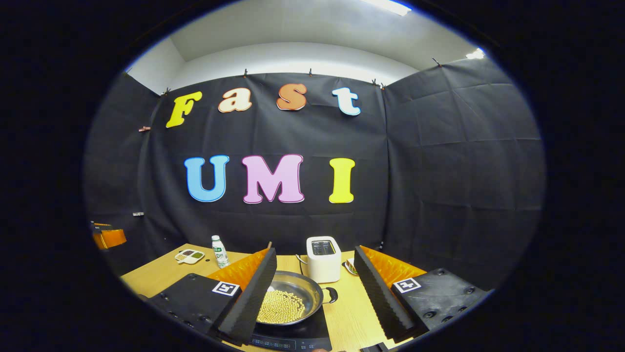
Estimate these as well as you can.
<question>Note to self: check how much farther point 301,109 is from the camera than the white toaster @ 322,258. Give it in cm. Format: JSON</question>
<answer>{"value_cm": 48.6}</answer>
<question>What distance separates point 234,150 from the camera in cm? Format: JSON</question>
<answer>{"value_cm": 89.8}</answer>
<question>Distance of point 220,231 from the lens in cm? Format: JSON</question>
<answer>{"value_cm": 86.6}</answer>
